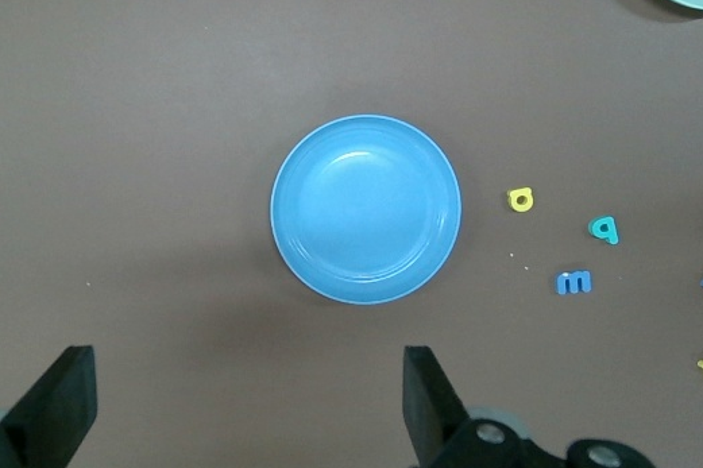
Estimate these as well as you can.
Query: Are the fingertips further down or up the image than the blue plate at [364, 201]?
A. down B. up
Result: A
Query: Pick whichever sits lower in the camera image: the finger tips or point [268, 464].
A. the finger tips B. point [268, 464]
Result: B
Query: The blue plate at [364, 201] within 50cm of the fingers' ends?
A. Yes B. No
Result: A
